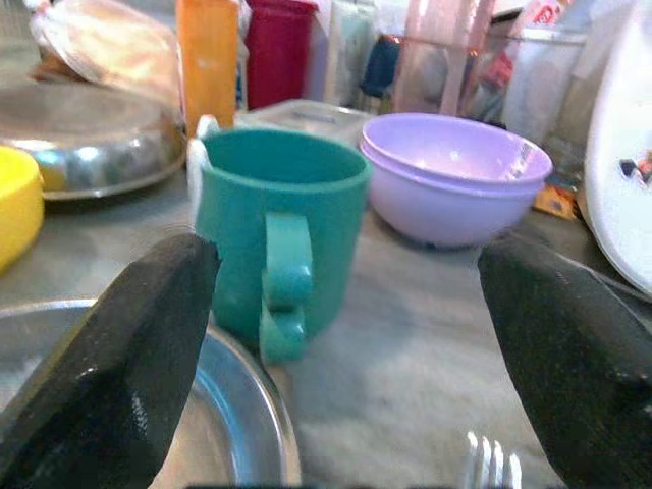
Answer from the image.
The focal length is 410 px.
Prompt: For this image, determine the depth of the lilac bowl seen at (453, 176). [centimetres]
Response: 26.0 cm

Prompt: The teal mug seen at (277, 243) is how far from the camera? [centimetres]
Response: 14.2 cm

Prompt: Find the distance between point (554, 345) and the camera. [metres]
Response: 0.070 m

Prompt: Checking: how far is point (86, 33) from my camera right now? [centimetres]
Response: 37.5 cm

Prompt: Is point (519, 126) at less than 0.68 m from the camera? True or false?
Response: true

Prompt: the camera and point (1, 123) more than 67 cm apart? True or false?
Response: false

